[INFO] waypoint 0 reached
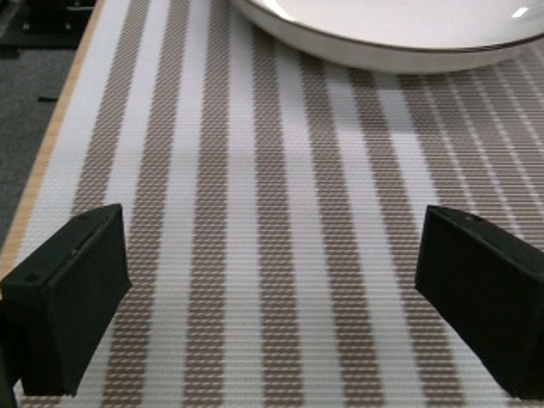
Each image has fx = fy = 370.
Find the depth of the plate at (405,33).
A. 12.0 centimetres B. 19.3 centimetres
B.
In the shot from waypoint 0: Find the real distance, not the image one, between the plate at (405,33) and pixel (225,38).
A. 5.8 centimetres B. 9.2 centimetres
B.
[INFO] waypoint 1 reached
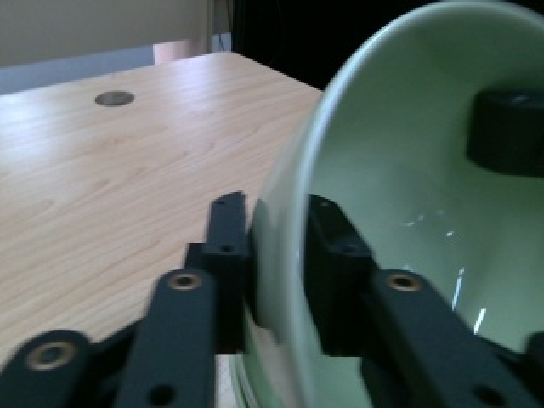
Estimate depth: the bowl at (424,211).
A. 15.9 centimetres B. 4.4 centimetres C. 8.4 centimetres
A.
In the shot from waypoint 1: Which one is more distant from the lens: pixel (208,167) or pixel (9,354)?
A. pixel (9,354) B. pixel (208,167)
B.
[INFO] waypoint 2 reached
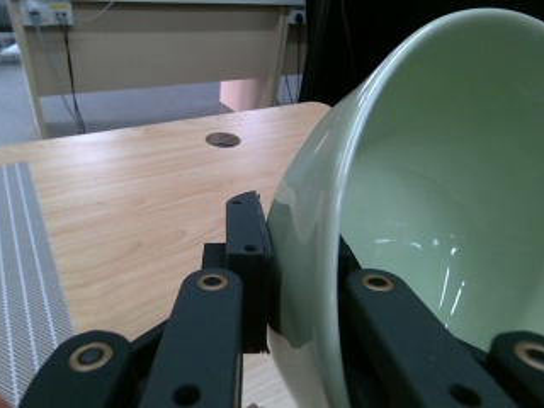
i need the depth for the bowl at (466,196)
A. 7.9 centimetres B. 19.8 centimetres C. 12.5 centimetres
C.
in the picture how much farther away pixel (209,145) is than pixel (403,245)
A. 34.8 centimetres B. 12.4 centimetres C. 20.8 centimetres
A.
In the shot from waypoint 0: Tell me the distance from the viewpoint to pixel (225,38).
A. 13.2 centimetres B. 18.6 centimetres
B.
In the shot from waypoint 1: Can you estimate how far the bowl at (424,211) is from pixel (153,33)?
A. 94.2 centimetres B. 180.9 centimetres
B.
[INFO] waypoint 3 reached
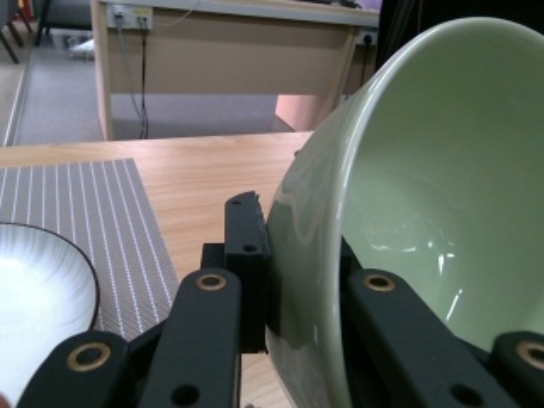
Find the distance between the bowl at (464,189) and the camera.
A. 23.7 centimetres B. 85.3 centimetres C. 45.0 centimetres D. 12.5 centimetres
D.
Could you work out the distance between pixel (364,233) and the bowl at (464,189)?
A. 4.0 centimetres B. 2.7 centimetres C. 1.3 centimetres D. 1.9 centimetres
A.
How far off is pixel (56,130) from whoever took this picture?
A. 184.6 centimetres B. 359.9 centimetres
A.
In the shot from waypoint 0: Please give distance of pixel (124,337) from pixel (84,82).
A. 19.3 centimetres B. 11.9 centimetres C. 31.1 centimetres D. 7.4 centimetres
B.
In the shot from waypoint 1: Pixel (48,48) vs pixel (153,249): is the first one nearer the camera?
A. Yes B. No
B.
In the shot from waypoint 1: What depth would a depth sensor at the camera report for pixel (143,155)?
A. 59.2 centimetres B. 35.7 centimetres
B.
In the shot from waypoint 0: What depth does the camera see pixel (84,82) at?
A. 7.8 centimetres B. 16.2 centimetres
B.
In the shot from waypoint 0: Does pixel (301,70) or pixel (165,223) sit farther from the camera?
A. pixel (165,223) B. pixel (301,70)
B.
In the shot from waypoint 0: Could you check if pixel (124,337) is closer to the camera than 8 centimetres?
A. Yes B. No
B.
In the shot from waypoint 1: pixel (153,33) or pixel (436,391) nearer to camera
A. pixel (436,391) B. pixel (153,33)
A.
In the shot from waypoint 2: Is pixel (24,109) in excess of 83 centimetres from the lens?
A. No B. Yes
B.
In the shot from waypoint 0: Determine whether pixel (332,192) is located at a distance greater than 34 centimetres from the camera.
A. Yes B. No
B.
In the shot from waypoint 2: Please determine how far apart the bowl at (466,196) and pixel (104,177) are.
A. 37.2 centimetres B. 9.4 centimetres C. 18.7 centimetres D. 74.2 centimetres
A.
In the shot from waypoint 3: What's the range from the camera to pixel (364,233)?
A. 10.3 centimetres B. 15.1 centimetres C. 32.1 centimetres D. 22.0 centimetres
B.
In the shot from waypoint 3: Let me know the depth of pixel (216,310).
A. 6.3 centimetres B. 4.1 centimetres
A.
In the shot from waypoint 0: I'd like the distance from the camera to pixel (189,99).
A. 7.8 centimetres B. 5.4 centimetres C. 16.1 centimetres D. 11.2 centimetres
C.
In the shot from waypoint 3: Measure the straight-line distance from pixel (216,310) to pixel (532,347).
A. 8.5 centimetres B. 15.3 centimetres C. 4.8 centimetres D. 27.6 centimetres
C.
